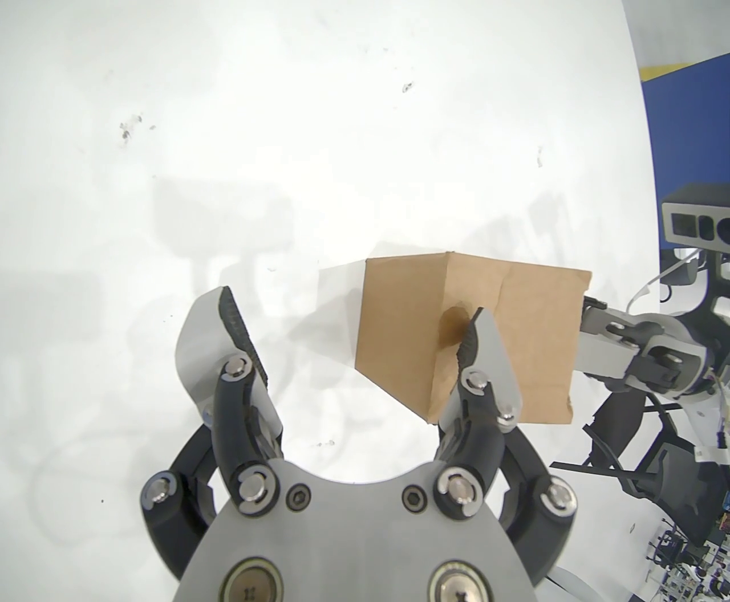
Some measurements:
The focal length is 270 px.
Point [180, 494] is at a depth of 7 cm.
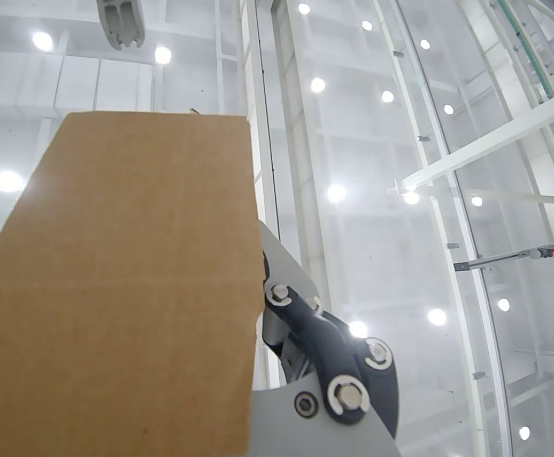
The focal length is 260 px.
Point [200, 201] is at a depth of 8 cm.
